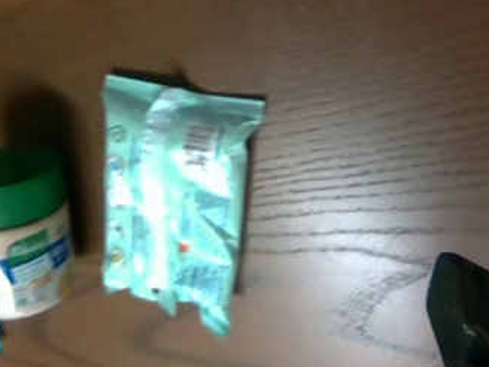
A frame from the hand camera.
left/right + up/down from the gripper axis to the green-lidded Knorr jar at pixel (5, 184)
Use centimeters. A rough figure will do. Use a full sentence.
The alignment correction needed for the green-lidded Knorr jar at pixel (5, 184) in the gripper's own frame is 9cm to the left and 6cm down.
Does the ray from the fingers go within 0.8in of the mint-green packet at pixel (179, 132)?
No
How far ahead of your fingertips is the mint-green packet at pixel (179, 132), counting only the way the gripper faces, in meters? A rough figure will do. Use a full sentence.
The forward distance from the fingertips along the tool axis to the mint-green packet at pixel (179, 132) is 0.14m.
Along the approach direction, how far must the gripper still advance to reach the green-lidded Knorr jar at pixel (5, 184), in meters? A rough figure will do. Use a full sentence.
The gripper's remaining advance to be level with the green-lidded Knorr jar at pixel (5, 184) is 0.14m.
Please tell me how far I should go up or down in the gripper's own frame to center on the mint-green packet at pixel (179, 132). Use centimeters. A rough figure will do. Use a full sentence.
The gripper's vertical error to the mint-green packet at pixel (179, 132), expressed in its own frame, is 3cm down.
